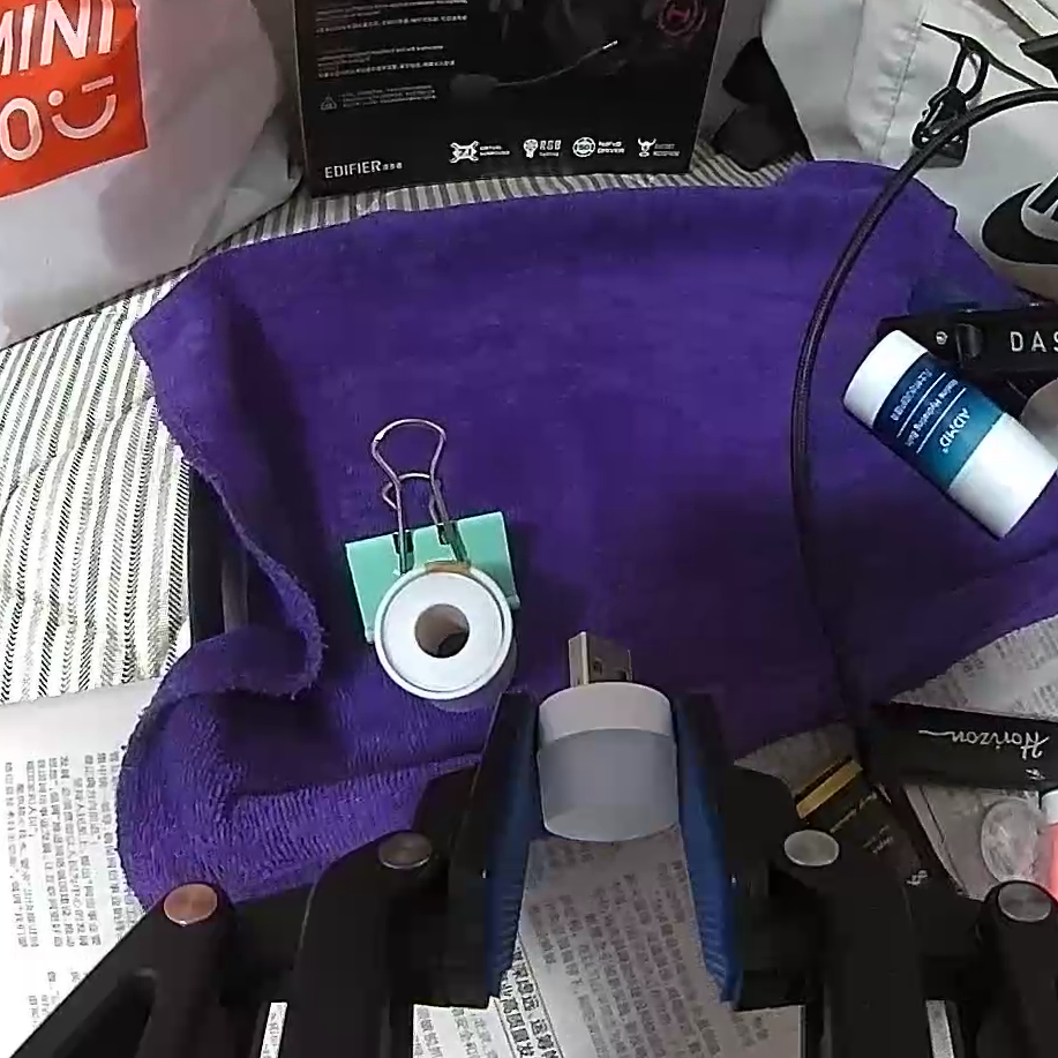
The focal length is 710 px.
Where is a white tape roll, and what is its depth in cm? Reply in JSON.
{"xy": [443, 621], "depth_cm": 15.1}
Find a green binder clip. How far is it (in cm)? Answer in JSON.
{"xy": [443, 538], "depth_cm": 17.6}
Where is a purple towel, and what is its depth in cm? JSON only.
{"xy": [603, 350], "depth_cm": 25.1}
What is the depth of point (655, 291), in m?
0.28
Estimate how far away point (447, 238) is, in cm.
24.5
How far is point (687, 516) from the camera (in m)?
0.21
